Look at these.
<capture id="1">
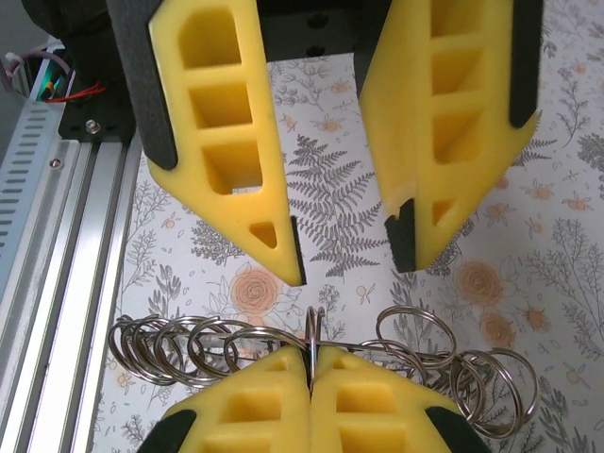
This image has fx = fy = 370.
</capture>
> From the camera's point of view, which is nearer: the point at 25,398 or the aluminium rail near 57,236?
The point at 25,398.
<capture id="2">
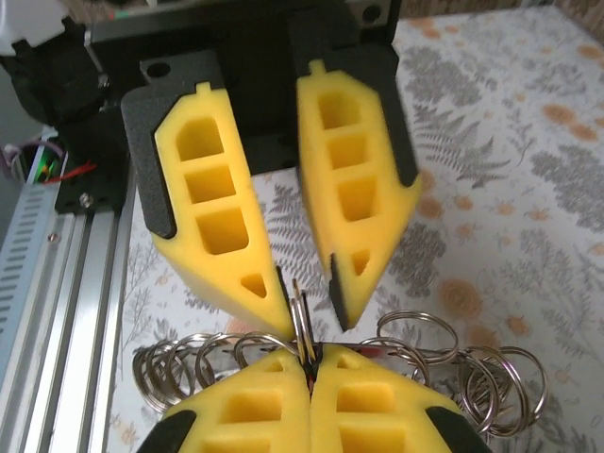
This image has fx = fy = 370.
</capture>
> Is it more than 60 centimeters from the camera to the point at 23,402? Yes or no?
No.
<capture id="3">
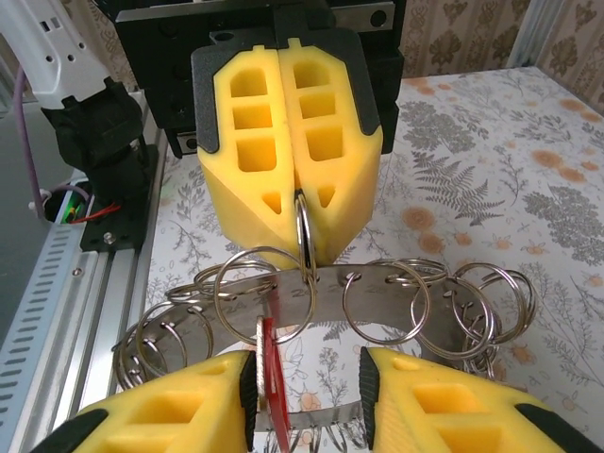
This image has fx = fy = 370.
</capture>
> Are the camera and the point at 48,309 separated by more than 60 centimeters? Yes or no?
No.
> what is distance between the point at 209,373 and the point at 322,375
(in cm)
27.1 centimeters.
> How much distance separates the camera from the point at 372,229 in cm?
44.2 centimeters.
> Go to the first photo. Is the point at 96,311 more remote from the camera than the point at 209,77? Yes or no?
Yes.
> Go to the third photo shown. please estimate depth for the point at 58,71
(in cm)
34.4 centimeters.
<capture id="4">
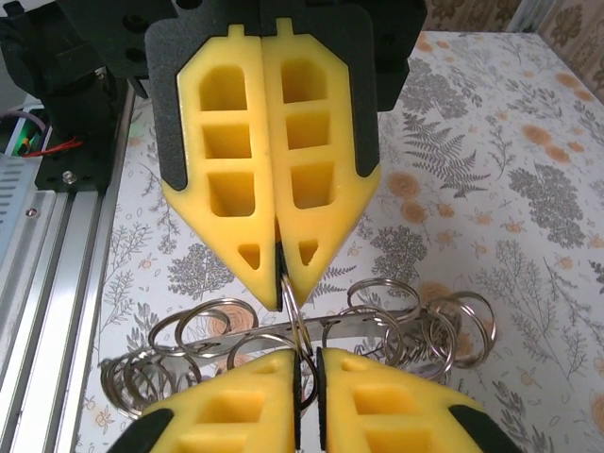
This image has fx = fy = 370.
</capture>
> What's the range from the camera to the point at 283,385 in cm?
7.2 centimeters.
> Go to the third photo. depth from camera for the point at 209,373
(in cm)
7.8 centimeters.
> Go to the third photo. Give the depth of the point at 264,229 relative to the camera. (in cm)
9.5 centimeters.
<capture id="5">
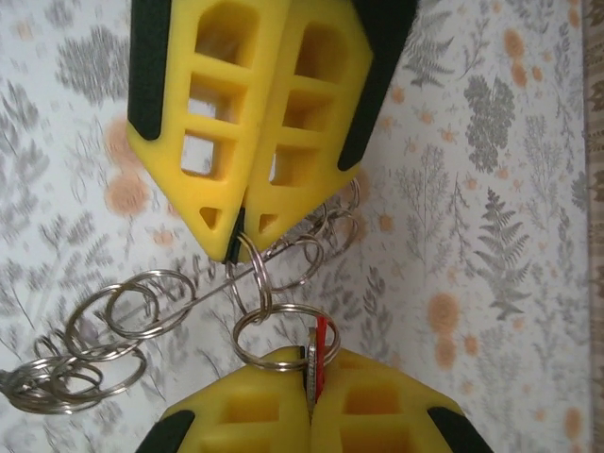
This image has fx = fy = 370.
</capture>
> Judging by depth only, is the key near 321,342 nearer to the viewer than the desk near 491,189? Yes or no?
Yes.
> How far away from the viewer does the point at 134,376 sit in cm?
25.8 centimeters.
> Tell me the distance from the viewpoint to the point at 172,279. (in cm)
28.4 centimeters.
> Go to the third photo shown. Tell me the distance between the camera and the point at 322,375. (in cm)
32.7 centimeters.
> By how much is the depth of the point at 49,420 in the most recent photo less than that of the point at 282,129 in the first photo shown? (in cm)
14.4 centimeters.
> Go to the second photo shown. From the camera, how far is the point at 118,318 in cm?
33.5 centimeters.
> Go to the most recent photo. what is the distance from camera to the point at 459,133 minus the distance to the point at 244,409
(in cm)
35.4 centimeters.
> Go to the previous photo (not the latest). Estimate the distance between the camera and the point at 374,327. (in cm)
31.1 centimeters.
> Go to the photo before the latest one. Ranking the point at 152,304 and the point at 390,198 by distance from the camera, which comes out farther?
The point at 390,198.
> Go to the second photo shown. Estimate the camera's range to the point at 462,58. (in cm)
56.6 centimeters.
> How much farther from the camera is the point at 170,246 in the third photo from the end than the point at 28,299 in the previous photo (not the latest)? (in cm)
11.2 centimeters.
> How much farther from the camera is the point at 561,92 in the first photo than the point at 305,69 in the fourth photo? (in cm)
34.6 centimeters.
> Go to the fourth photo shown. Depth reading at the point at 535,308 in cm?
36.0 centimeters.
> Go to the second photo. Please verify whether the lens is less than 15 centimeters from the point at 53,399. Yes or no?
No.
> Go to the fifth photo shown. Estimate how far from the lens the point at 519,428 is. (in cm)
43.1 centimeters.
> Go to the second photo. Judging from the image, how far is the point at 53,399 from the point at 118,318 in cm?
7.6 centimeters.
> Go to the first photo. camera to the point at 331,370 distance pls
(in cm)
7.7 centimeters.
